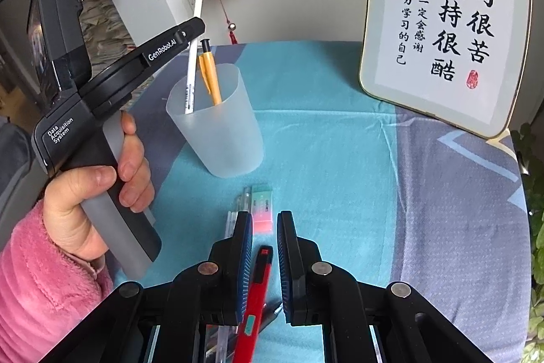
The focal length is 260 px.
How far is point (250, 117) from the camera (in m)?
0.238
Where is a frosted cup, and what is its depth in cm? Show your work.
Pixel: (225, 134)
Edges: (183, 135), (253, 111)
Size in pixels = √((253 − 183)² + (135 − 111)²) = 74 px
Real size ≈ 6.6 cm
Depth = focal length × real size ÷ size in pixels = 260 × 6.6 ÷ 74 = 23.2 cm
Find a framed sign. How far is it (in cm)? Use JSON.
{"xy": [446, 38], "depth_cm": 20.5}
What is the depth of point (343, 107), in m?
0.295
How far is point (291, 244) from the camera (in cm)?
9.6
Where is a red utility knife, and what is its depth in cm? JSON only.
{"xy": [248, 331], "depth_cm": 15.5}
